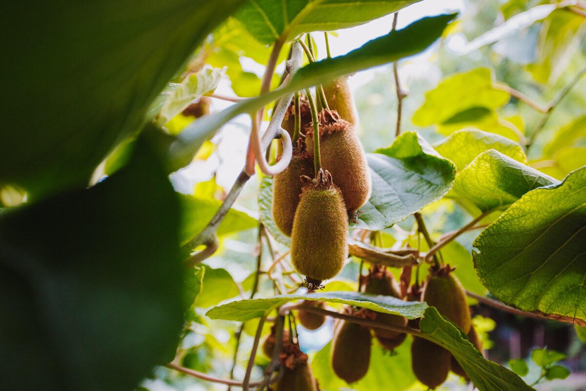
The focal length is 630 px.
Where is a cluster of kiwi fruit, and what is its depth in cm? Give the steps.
Location: (322, 188)
Endpoints: (311, 289), (336, 81)
Size in the image = sqrt((336 - 311)^2 + (289 - 81)^2) = 209 px
True size: about 13.2 cm
Depth = focal length * true size / size in the image = 630 * 13.2 / 209 = 39.8 cm
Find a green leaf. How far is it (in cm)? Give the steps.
Location: (314, 77)
Endpoints: (166, 152), (454, 16)
Size in the image = sqrt((454 - 166)^2 + (152 - 16)^2) = 318 px
True size: about 14.1 cm
Depth = focal length * true size / size in the image = 630 * 14.1 / 318 = 27.9 cm
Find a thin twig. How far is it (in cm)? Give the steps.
Location: (453, 236)
Endpoints: (424, 258), (491, 210)
Size in the image = sqrt((491 - 424)^2 + (258 - 210)^2) = 82 px
True size: about 6.2 cm
Depth = focal length * true size / size in the image = 630 * 6.2 / 82 = 47.6 cm
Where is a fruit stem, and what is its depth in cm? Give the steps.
Location: (315, 132)
Endpoints: (308, 88), (317, 174)
Size in the image = sqrt((317 - 308)^2 + (174 - 88)^2) = 86 px
True size: about 5.1 cm
Depth = focal length * true size / size in the image = 630 * 5.1 / 86 = 37.4 cm
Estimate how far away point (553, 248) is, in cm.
43.8
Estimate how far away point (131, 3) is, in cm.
23.9
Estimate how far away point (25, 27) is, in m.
0.23
